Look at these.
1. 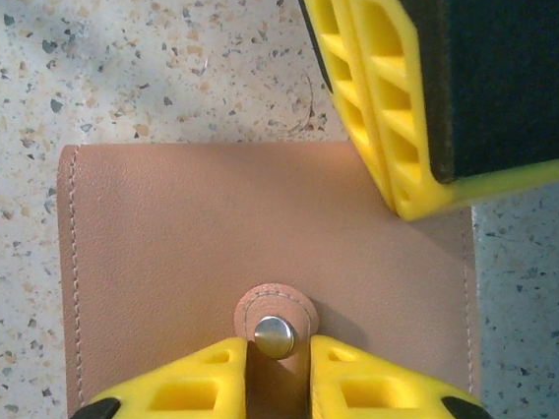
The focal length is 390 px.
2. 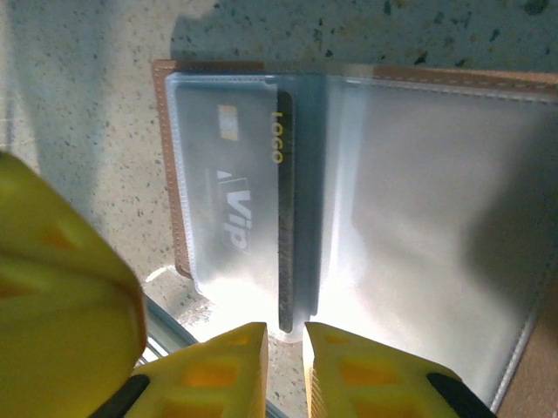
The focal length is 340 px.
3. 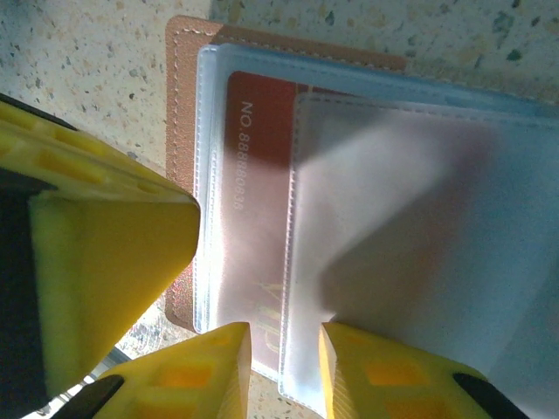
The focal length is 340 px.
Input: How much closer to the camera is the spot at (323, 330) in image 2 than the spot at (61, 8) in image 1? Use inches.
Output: 1.0
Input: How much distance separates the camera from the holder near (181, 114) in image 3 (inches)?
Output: 4.0
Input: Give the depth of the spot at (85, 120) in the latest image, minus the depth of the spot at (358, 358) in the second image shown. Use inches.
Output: 2.0
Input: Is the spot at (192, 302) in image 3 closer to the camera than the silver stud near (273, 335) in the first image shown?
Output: Nope.
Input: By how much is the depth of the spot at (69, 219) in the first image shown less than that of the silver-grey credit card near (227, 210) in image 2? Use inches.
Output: 1.3
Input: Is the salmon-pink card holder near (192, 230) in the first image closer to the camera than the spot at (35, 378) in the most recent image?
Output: Nope.
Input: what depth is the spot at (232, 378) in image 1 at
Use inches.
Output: 2.7
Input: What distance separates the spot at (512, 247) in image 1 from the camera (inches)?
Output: 4.7
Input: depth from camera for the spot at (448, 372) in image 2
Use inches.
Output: 2.5
